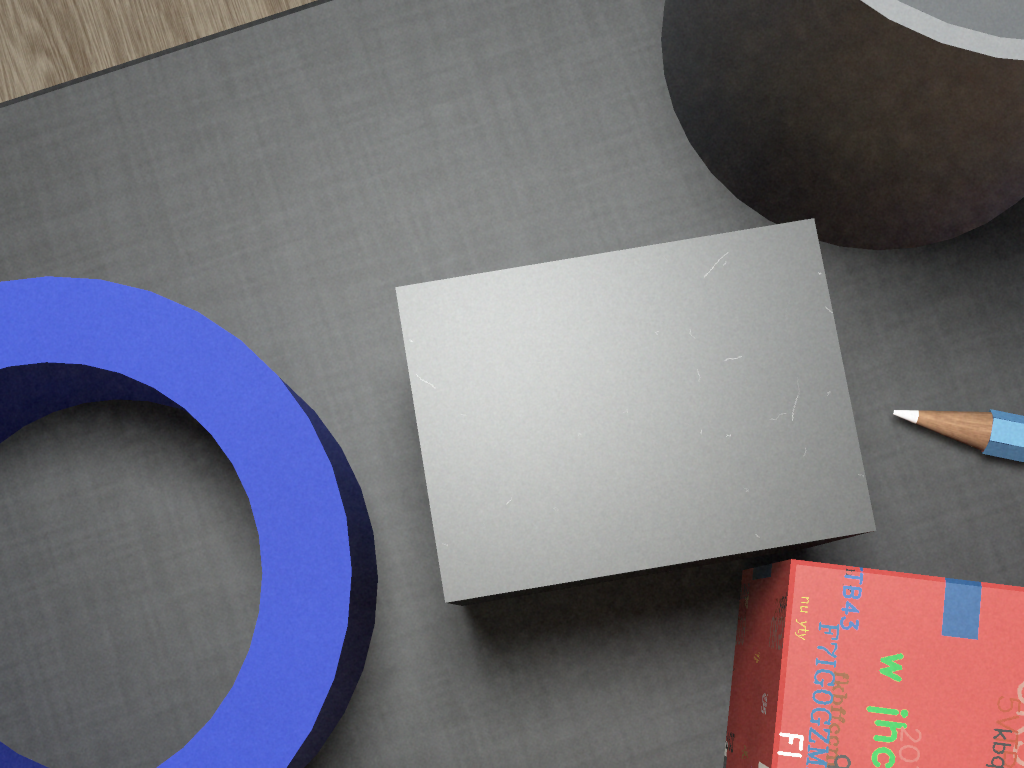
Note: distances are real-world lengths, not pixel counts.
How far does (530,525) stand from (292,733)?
2.19 inches

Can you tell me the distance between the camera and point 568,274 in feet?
0.87

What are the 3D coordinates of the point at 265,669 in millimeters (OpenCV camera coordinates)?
(-42, 49, 272)

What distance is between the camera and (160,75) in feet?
1.11

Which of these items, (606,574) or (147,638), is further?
(147,638)

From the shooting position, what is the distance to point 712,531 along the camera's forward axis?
0.26 metres

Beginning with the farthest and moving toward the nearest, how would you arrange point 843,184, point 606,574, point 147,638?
1. point 147,638
2. point 843,184
3. point 606,574

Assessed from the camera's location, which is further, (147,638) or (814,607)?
(147,638)

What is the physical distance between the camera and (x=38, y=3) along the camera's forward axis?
4.166ft

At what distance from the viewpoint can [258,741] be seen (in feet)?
0.89

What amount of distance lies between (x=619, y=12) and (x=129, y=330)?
12.8 centimetres

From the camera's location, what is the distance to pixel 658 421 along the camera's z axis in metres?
0.26

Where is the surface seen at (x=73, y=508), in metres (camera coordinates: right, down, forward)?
(-0.090, 0.025, 0.325)

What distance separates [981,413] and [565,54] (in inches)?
4.48

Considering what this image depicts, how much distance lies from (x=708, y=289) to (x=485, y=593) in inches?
2.45

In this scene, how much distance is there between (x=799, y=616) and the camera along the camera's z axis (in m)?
0.26

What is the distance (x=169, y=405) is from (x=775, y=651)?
0.14 m

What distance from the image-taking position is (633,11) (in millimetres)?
339

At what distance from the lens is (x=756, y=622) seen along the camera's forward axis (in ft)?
0.96

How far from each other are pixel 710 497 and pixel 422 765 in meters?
0.10

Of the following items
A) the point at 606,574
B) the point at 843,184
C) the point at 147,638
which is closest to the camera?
the point at 606,574

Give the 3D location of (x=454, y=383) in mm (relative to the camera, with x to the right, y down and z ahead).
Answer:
(-9, 0, 262)
